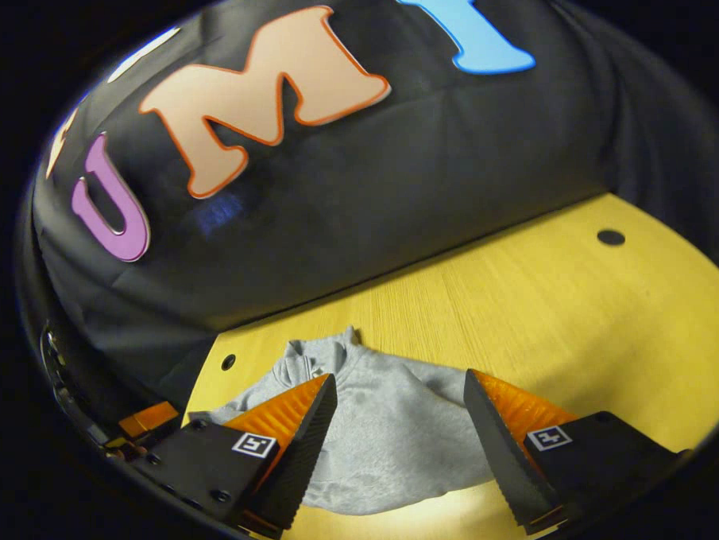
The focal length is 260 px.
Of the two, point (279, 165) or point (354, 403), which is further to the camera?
point (279, 165)

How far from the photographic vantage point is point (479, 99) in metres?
0.28

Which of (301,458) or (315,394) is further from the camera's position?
(315,394)

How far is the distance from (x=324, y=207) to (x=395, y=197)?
0.375 feet

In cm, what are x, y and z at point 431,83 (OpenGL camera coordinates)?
(9.1, 31.7, -27.4)

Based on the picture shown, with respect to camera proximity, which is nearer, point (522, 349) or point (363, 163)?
point (522, 349)

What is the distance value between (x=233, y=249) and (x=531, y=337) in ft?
1.66

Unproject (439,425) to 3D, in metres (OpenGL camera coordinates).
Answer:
(0.071, -0.170, -0.195)

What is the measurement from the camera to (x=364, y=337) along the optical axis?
1.382ft

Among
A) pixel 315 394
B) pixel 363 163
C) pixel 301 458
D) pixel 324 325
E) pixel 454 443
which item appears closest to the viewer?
pixel 301 458

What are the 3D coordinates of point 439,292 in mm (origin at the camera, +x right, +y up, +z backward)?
(137, -44, -421)

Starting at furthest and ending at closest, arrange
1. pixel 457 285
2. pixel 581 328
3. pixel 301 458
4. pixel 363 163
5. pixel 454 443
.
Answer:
pixel 457 285, pixel 363 163, pixel 581 328, pixel 454 443, pixel 301 458

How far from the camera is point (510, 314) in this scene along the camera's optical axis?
0.31 metres

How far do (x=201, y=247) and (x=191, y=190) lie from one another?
12.9cm

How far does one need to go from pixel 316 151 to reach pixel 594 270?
1.567 feet

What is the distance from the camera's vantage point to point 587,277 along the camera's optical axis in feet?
0.88

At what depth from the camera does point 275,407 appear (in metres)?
0.10

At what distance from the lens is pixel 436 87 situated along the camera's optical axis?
27.7 centimetres

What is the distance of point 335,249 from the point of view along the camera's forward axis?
44.3cm

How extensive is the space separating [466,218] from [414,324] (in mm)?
221

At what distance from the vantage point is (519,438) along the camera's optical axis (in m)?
0.06

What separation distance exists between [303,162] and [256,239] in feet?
0.57

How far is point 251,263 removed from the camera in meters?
0.46
